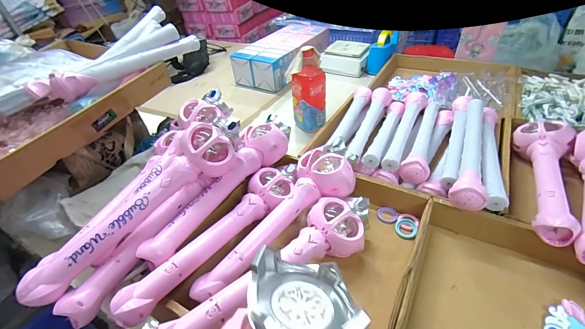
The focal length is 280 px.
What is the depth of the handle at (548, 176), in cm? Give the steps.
Opposite edges: (543, 120), (549, 245)
Real size ≈ 23.0 cm
Size in pixels = √((549 − 543)² + (245 − 120)²) = 125 px
Distance = focal length × real size ÷ size in pixels = 280 × 23.0 ÷ 125 = 51.5 cm
